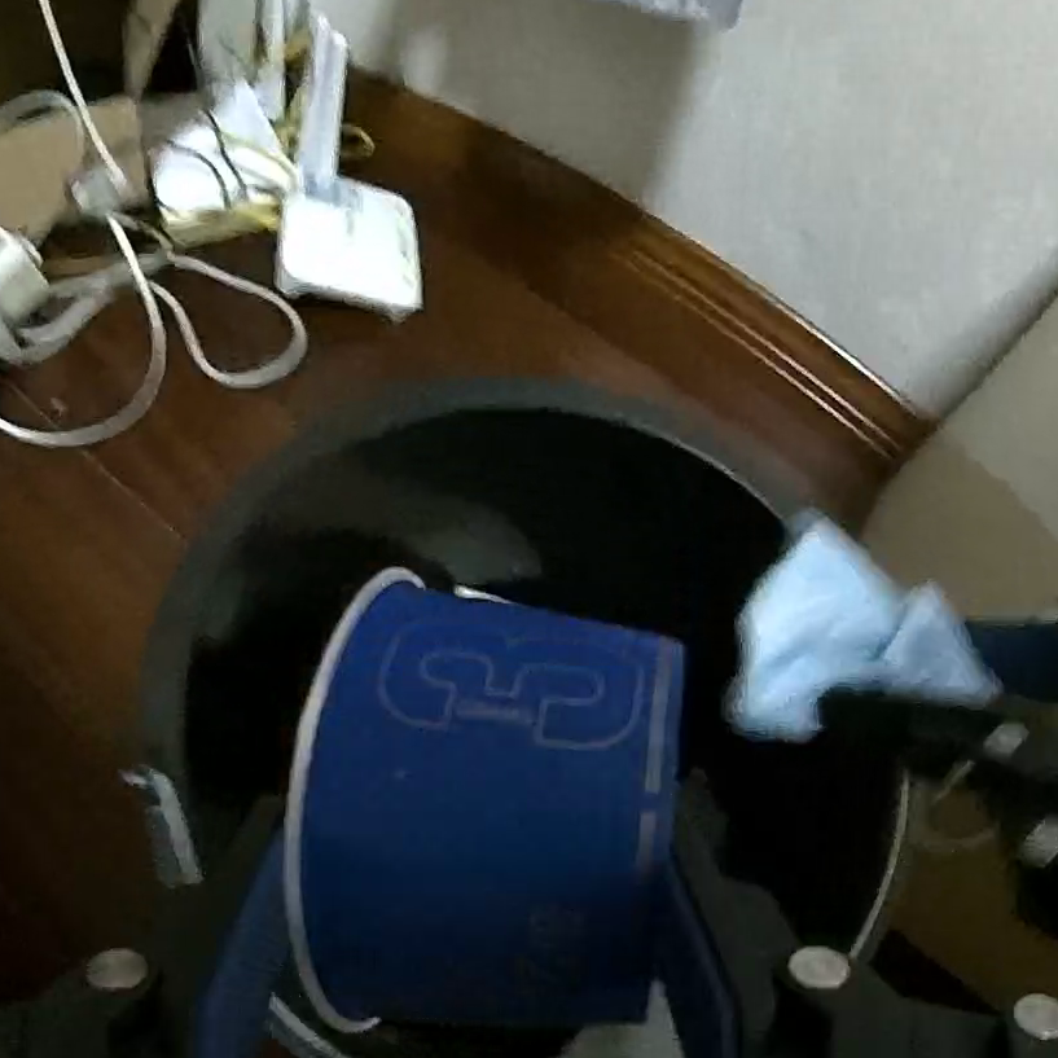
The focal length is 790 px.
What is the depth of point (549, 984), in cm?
10.7
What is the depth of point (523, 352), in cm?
61.0
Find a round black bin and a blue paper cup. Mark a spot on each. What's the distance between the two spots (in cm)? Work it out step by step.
Round black bin: pixel (561, 496), depth ≈ 31.7 cm
Blue paper cup: pixel (488, 759), depth ≈ 10.5 cm
Offset in the image plane ≈ 7.7 cm
Depth offset = 31.7 - 10.5 = 21.2 cm
Total distance = sqrt(offset in the image plane^2 + depth offset^2) = sqrt(7.7^2 + 21.2^2) = 22.6 cm
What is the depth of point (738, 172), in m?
0.53
